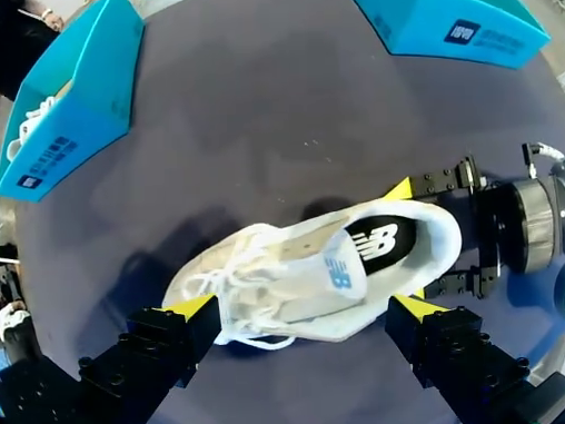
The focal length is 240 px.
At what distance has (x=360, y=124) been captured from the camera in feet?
0.85

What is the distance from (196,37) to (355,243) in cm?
40.4

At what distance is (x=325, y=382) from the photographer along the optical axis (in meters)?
0.23

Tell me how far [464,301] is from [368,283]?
167mm

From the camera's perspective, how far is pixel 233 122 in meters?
0.28

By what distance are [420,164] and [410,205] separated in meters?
0.12

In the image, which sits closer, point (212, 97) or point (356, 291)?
point (356, 291)

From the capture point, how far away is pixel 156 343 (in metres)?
0.06

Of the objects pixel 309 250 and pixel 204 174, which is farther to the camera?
pixel 204 174

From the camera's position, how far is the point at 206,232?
0.27 meters

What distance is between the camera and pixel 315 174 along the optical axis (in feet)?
0.85

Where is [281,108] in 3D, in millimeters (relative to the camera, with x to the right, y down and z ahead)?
(-3, -127, 271)

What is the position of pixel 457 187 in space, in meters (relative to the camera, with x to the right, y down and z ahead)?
(0.159, -0.022, 0.171)

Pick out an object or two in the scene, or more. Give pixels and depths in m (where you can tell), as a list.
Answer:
- tongue (335,270): 0.162 m
- white laces (241,284)

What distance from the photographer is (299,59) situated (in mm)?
276

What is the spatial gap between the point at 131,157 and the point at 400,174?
0.36 metres

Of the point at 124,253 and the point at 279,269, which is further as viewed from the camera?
the point at 124,253

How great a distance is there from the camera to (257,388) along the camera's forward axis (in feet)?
0.80
